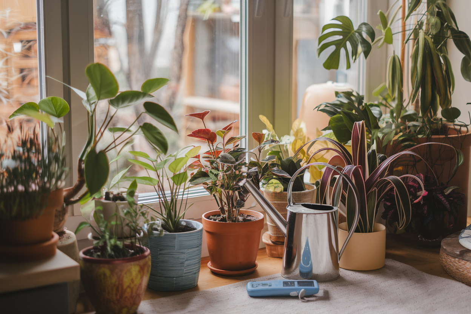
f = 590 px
### Find the distance between the terracotta pot @ (233,241) and the camera.
1.37 m

### I need the actual distance from the beige cylindrical pot @ (283,203) to the terracotta pot @ (233,241), not the on-screen one.
0.19 m

### How far from the camera would you say the blue plastic device is?
1.27 m

### Give me the depth of the beige cylindrical pot @ (283,203).
1.50 m

### I want to know how far the textured blue planter is from the camera.
1.30 m

### Please tell me the depth of the stainless steel watering can as seen from the camera.
1.32 m

### Estimate the distance from the camera to the point at (124,16).
1.46 m

